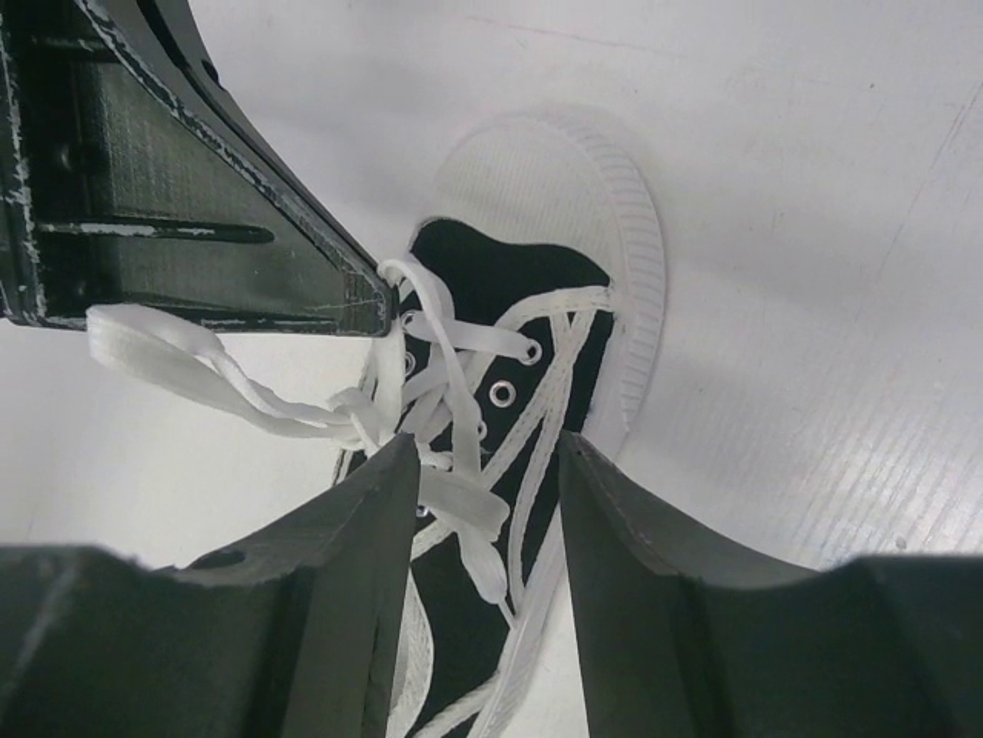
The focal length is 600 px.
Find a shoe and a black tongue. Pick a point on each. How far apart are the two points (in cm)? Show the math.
Shoe: at (524, 339), depth ~ 19.1 cm
Black tongue: at (489, 275), depth ~ 20.2 cm
Difference in the image plane ~ 2.5 cm
Depth difference = 20.2 - 19.1 = 1.1 cm
Total distance = sqrt(difference in the image plane**2 + depth difference**2) = sqrt(2.5**2 + 1.1**2) = 2.7 cm
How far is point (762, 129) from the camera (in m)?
0.205
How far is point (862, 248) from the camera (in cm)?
19.2
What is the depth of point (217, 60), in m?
0.320
